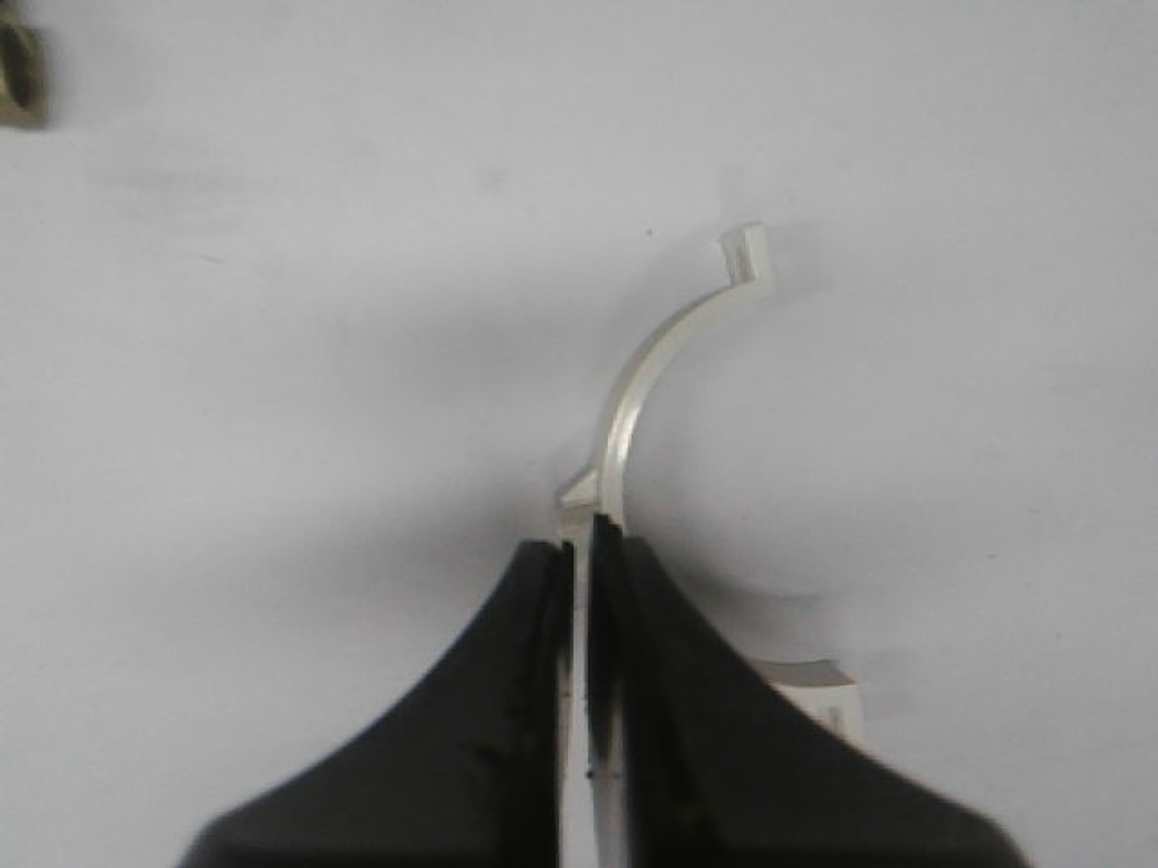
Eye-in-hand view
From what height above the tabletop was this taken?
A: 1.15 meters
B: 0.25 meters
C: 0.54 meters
B
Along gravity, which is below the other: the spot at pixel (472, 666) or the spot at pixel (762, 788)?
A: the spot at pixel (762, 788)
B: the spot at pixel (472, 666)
B
